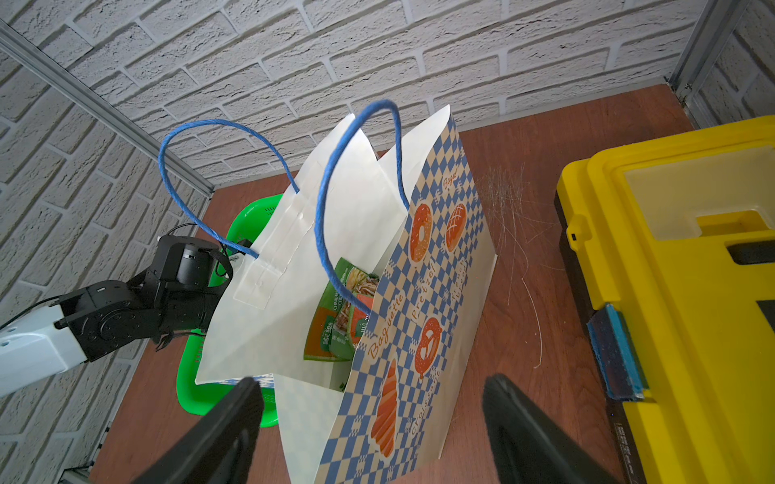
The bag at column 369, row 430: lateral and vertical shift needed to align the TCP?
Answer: 0.5 centimeters left and 11.0 centimeters down, roughly.
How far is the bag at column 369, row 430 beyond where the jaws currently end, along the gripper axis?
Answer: About 5.2 centimeters, forward only.
